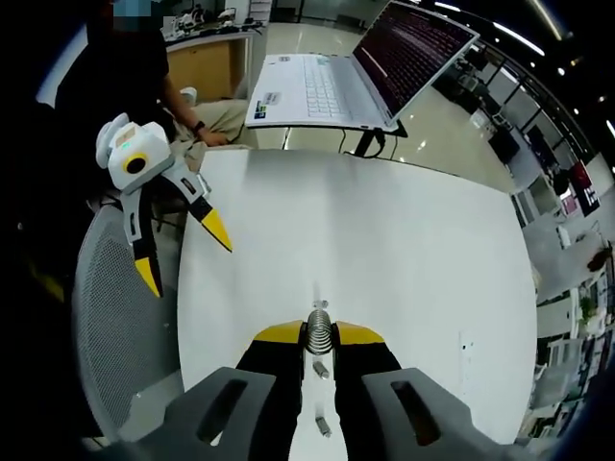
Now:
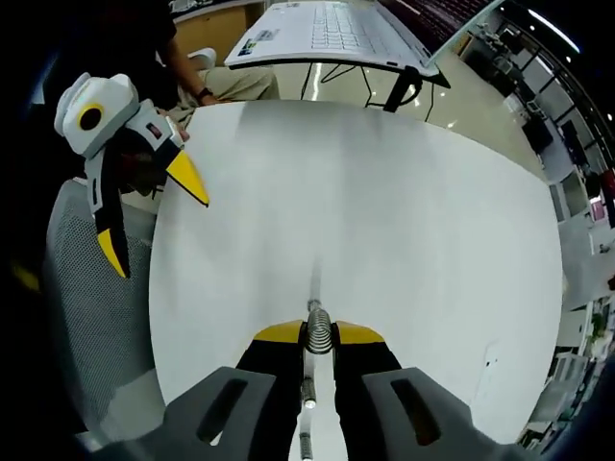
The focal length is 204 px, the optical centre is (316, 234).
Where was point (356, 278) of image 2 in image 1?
[346, 284]
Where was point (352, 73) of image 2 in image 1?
hidden
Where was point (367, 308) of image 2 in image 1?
[357, 305]
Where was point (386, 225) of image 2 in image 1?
[364, 244]
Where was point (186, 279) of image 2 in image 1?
[214, 295]
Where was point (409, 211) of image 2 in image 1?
[381, 233]
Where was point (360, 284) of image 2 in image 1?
[350, 288]
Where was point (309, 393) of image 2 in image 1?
[323, 372]
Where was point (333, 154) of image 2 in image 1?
[321, 194]
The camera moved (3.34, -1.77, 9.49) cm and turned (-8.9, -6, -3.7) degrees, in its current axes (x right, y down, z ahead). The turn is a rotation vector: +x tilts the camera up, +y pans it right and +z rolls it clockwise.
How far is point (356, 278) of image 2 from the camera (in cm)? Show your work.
In image 1: (346, 284)
Lens distortion: small
Corrected for the turn = (346, 284) rotated by (8.9, 6, 3.7) degrees = (365, 255)
Shift in y = 255 - 278 = -23 px
Pixels from centre = 255 - 234 = 21 px
Depth = (focal length * move down - pixels from centre * move ahead) / shift = (204 * (-1.77) - 21 * 9.49) / (-23) = (-361.08 - 199.29) / (-23) = -560.37 / (-23) = 24.4 cm
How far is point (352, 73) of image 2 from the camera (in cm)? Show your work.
In image 1: hidden, so can't triangulate
Depth ≈ 149.0 cm
